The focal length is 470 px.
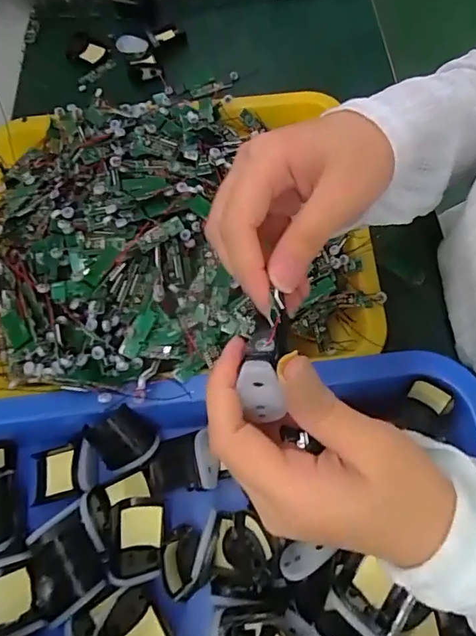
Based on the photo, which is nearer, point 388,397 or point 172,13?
point 388,397

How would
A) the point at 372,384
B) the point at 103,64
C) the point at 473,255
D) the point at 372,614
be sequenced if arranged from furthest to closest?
the point at 103,64 > the point at 372,384 > the point at 372,614 > the point at 473,255

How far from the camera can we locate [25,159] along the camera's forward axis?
1.406 ft

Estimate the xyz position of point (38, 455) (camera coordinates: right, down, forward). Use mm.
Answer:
(-132, 87, 366)

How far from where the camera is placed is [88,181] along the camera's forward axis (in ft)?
1.259

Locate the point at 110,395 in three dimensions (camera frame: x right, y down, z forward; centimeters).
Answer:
(-7.9, 4.5, 33.2)

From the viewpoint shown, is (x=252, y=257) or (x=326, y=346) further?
(x=326, y=346)

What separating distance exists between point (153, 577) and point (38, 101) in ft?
1.467

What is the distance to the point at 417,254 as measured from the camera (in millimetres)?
370

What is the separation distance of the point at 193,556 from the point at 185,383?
0.103 meters

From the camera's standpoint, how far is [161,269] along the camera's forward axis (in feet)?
1.163

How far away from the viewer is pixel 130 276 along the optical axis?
1.151 feet

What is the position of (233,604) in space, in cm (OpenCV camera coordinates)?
(0.1, 15.9, 31.2)

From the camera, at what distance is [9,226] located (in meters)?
0.392

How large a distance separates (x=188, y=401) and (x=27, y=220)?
193 millimetres

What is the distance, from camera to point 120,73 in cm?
48.2

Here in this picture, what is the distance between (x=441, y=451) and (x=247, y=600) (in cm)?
14.7

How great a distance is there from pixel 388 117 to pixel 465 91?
3.83 inches

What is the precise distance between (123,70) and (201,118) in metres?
0.147

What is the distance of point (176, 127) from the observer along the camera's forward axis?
15.10 inches

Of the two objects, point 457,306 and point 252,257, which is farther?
point 457,306

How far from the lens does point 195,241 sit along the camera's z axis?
1.173 ft

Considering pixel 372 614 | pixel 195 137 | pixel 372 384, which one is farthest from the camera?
pixel 195 137
